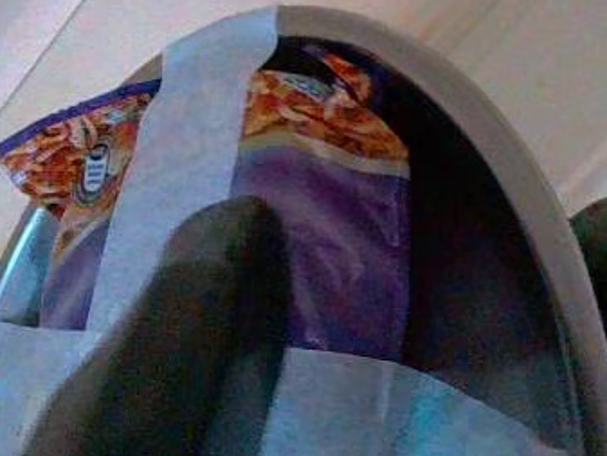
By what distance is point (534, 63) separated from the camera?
1.118 feet

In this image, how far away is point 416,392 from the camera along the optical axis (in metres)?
0.102

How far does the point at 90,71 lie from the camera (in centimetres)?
28.6

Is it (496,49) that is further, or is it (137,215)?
(496,49)

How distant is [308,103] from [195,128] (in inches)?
0.87

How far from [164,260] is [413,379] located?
0.040 metres

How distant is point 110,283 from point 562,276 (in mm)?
81

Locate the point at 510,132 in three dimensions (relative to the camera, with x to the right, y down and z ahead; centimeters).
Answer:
(2.7, -1.3, 9.3)

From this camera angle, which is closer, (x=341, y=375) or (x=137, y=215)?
(x=341, y=375)

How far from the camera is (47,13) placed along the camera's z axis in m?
0.262

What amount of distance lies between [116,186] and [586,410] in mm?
101

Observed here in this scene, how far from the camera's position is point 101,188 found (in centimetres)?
15.1

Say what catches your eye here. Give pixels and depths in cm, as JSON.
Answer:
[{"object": "purple snack packet", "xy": [326, 249], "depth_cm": 10.7}]

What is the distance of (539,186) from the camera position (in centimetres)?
8.5

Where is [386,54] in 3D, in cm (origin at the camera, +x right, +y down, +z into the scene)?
(1.3, -2.7, 11.1)

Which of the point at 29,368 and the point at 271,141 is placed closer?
the point at 271,141

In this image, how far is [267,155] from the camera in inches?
4.54

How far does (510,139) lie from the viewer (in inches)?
3.62
